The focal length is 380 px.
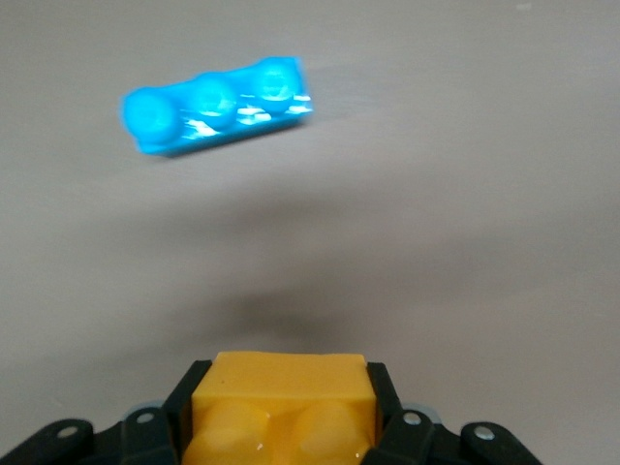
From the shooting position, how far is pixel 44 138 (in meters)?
0.229

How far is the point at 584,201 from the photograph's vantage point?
272mm

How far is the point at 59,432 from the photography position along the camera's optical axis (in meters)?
0.101

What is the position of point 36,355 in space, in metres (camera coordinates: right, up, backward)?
(-0.186, -0.079, -0.250)

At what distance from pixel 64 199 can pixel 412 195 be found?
227mm

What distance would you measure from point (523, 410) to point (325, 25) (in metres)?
0.322

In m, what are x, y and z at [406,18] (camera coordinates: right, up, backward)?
(0.060, 0.139, -0.238)

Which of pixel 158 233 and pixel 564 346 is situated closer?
pixel 158 233

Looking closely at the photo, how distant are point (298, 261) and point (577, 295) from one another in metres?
0.216

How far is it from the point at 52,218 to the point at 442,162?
10.16 inches

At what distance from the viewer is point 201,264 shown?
0.828 ft

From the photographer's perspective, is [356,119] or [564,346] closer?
[356,119]

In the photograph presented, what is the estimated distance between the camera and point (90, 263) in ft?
0.801

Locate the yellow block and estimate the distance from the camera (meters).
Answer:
[281, 406], 0.120 meters

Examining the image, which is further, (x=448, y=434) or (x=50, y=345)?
(x=50, y=345)

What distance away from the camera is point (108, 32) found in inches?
8.76

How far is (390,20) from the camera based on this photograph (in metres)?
0.237

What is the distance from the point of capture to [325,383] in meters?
0.131
